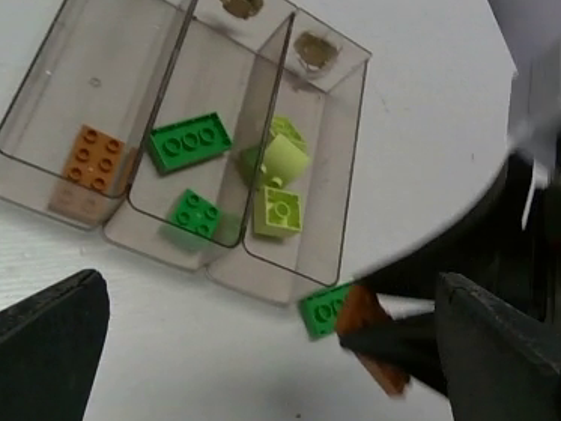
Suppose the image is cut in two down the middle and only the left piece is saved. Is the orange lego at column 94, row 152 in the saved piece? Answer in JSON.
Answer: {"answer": "yes"}
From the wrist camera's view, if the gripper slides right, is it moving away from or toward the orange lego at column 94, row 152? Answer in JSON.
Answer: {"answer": "away from"}
